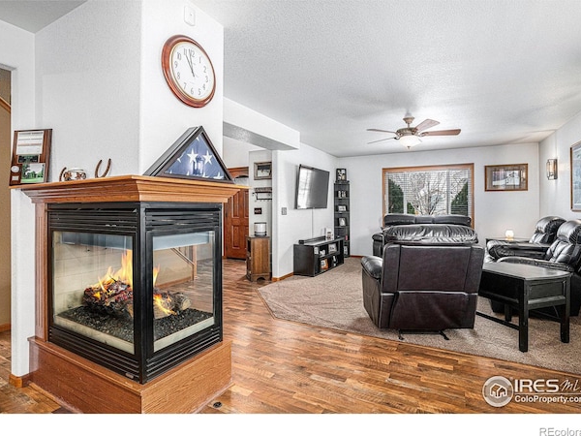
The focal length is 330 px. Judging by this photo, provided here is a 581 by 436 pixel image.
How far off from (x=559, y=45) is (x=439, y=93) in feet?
3.89

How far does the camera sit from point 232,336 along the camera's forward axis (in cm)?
307

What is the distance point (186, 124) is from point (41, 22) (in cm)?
120

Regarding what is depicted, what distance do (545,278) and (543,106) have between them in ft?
8.58

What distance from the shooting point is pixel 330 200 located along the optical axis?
25.5ft

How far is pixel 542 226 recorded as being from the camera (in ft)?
16.5

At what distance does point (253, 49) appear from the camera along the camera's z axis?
266 centimetres

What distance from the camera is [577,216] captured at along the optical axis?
15.0ft

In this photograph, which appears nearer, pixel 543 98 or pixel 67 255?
pixel 67 255

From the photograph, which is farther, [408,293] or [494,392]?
[408,293]

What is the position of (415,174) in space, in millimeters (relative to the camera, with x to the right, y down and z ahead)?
(2812, -966, 7476)

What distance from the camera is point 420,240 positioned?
9.01 feet

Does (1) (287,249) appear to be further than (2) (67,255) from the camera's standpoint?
Yes

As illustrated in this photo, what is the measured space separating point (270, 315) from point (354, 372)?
1.49 metres

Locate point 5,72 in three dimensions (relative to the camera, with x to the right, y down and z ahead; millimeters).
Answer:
(-2841, -1452, 3332)

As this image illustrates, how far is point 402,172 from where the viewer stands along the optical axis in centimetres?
756

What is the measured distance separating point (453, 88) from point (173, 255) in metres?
3.31

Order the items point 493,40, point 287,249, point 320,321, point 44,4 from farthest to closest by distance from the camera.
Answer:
point 287,249
point 320,321
point 493,40
point 44,4

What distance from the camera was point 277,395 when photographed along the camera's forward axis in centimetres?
206

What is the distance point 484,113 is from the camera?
447cm

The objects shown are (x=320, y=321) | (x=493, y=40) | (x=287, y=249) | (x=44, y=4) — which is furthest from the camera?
(x=287, y=249)

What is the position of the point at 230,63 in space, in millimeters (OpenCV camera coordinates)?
(-522, -1353, 2925)

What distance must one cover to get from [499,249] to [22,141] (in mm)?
5444
